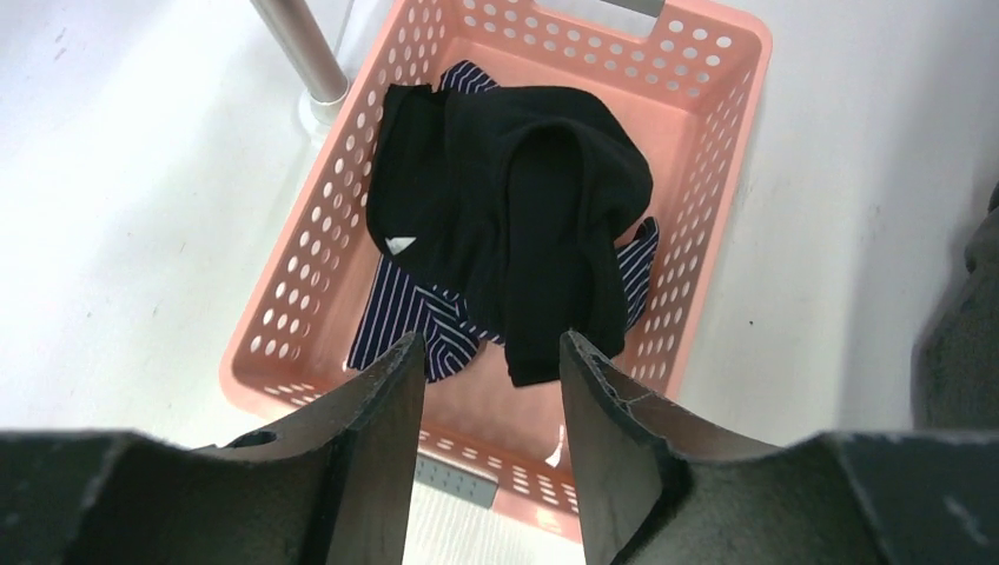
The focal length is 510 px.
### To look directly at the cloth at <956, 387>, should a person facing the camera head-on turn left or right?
left

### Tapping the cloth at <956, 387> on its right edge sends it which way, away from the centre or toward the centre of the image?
toward the centre

